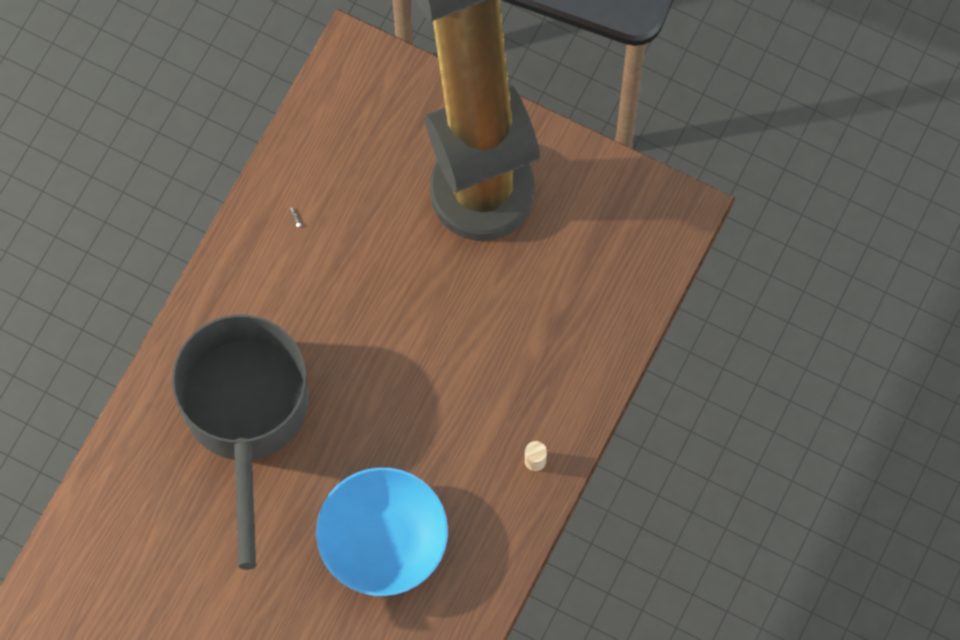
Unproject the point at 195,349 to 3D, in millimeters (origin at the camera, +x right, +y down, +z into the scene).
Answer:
(-367, 38, 3552)

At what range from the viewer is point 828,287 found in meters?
4.401

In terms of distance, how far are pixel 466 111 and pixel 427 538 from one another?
55.8 cm

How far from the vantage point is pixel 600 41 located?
4537mm

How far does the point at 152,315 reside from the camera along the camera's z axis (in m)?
4.388

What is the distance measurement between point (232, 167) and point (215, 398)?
3.138ft

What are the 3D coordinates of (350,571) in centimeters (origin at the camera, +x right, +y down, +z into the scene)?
(-16.4, 31.9, 349.5)

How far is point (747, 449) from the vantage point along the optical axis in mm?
4316

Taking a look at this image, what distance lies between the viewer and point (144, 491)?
3.545 meters

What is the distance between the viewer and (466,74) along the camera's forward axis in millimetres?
3278

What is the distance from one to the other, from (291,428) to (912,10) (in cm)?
155.0

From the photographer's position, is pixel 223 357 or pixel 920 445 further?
pixel 920 445

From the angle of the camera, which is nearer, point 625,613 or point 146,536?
point 146,536

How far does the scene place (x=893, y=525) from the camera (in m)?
4.277

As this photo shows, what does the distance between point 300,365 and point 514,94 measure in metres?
0.447

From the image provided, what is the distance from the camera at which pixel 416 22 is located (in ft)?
14.923
